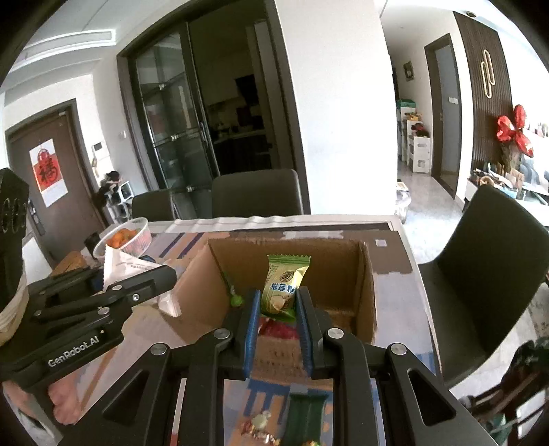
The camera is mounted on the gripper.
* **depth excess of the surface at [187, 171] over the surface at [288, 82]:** 0.7 m
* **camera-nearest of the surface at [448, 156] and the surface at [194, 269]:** The surface at [194, 269]
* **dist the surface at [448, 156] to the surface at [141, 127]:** 3.9 m
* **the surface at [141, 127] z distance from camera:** 1.5 m
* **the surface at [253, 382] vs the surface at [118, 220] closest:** The surface at [253, 382]
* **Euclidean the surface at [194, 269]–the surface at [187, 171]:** 1.7 m
